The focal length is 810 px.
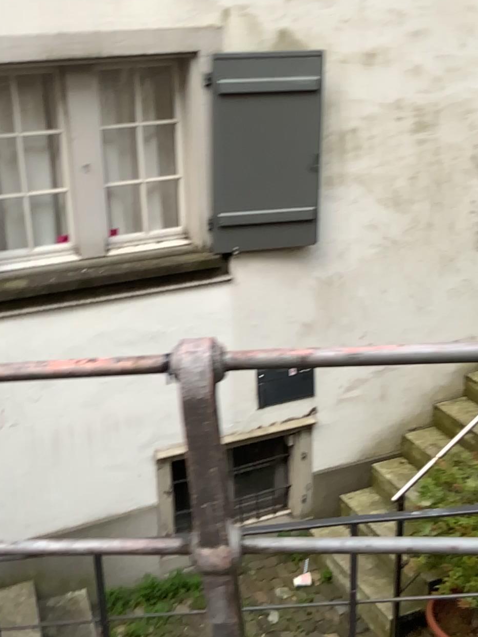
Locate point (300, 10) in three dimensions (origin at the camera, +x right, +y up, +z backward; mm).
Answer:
(371, 1834, -4750)

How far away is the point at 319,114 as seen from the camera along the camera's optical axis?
16.2ft

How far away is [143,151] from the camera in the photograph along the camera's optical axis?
15.8 feet

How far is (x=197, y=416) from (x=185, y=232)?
3.82 meters

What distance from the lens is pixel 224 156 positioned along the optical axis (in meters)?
4.78

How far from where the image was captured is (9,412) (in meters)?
4.66

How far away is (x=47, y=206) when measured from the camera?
475 centimetres

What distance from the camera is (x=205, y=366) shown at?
3.91 ft

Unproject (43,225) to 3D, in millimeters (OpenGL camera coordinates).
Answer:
(-1161, 556, -4774)

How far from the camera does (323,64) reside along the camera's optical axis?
16.1ft

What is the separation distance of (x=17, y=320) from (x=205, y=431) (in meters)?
3.65

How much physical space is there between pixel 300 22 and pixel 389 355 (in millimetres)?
4017

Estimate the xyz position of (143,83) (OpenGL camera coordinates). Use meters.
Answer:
(-0.57, 1.40, -4.74)

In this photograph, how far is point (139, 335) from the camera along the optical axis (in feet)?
16.2

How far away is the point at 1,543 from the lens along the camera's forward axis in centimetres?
135
